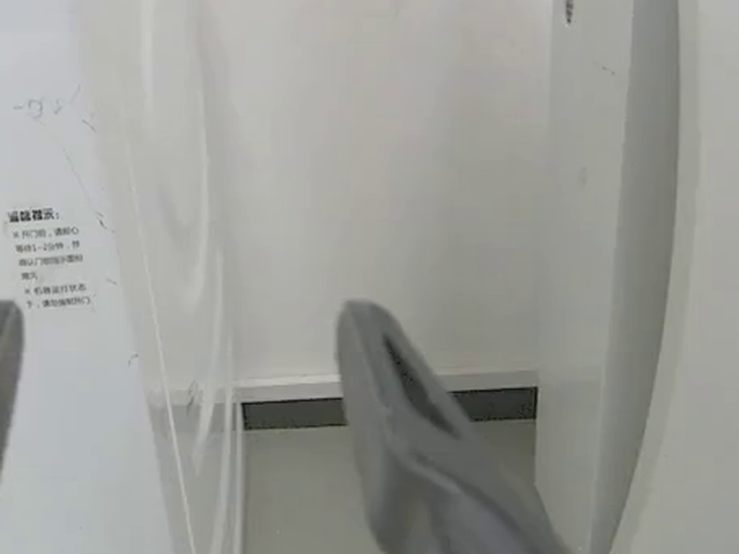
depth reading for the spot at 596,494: 68 centimeters
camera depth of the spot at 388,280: 93 centimeters
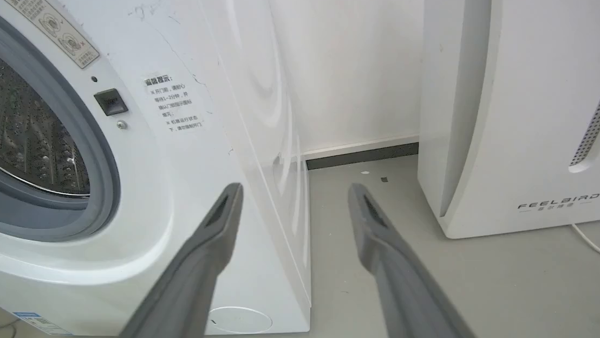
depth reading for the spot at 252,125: 32 centimeters
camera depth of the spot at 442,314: 6 centimeters
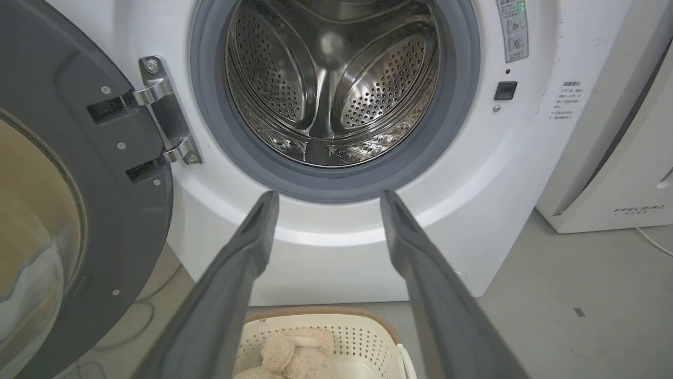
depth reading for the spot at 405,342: 53 centimeters
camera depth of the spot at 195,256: 47 centimeters
